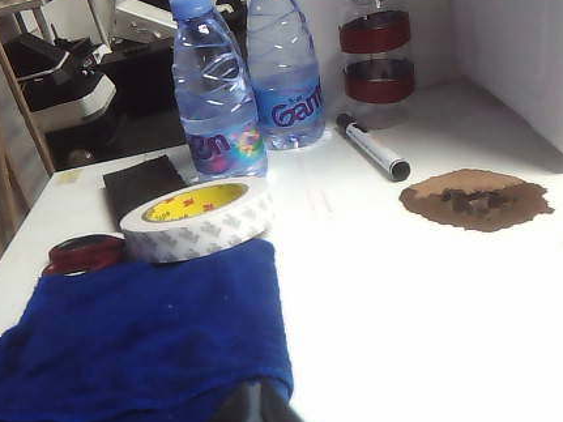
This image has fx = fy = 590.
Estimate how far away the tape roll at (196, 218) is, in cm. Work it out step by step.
Physical size ≈ 11.3 cm
Edges: (127, 244), (271, 196)
Size in pixels = √((271 − 127)² + (244 − 196)²) = 152 px
Depth = focal length × physical size / size in pixels = 590 × 11.3 / 152 = 43.9 cm
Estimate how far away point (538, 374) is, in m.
0.288
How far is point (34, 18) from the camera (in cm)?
323.0
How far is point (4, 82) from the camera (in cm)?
216.8
